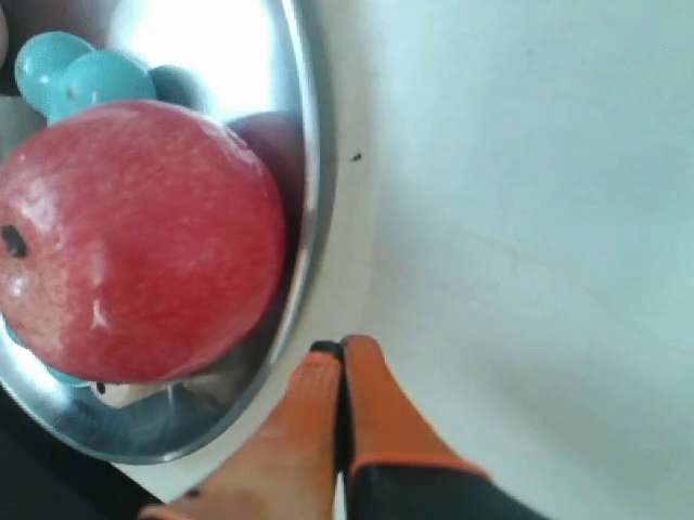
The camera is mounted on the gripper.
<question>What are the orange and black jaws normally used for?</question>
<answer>They are normally used for gripping and picking things up.</answer>
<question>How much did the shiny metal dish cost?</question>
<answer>I can't tell what it cost from the photo.</answer>
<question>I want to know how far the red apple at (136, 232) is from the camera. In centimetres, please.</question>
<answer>11.9 cm</answer>
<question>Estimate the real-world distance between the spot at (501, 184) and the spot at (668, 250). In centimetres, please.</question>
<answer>3.9 cm</answer>
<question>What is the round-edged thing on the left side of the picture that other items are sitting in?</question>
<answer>It is a shiny metal dish or bowl.</answer>
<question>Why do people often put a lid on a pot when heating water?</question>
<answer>A lid keeps heat and steam in, so the water boils sooner.</answer>
